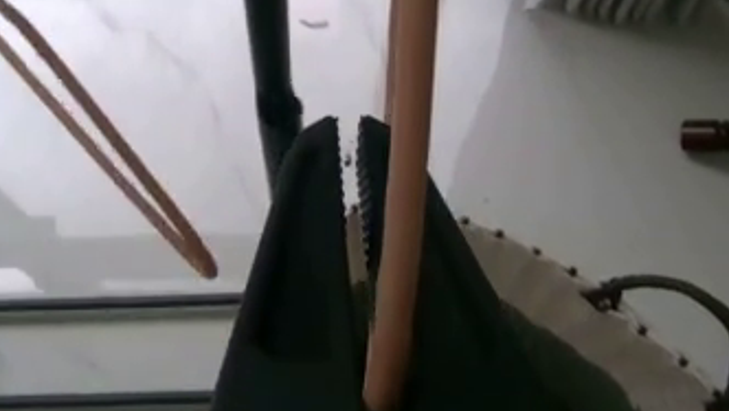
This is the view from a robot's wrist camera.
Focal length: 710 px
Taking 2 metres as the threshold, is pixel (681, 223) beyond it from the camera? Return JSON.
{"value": false}

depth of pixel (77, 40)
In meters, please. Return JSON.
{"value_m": 1.25}

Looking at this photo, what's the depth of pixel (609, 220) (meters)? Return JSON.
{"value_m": 1.20}

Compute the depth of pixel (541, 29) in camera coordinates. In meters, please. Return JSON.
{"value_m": 1.34}

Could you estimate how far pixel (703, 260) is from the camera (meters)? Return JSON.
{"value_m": 1.19}

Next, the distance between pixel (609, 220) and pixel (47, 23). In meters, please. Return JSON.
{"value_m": 1.05}

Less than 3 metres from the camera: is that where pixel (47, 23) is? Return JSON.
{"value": true}

